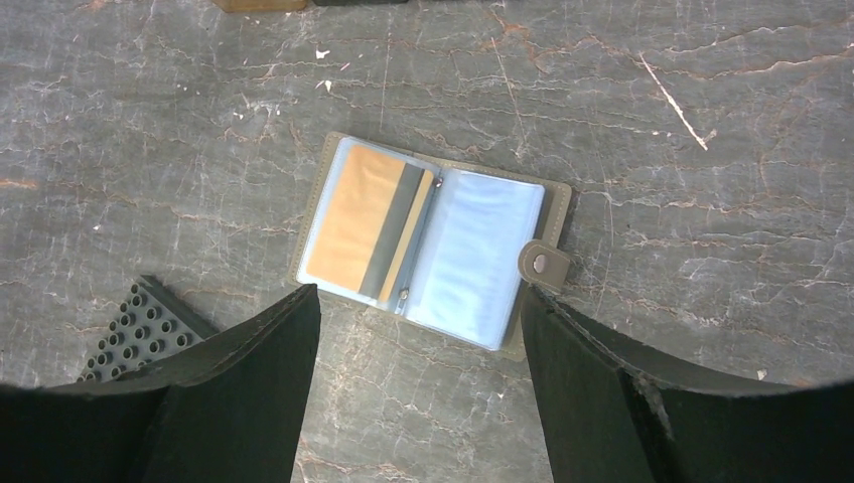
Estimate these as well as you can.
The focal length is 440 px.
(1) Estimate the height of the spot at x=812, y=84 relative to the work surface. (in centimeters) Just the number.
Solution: 0.0
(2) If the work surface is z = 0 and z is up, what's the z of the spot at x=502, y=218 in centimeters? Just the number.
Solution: 1.7
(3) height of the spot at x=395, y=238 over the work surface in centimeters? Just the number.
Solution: 1.5
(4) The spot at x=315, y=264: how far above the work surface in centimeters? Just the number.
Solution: 2.2
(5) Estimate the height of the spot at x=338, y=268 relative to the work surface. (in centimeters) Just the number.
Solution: 1.9
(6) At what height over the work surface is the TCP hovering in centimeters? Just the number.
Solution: 11.9
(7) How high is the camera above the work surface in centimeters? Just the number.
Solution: 26.4
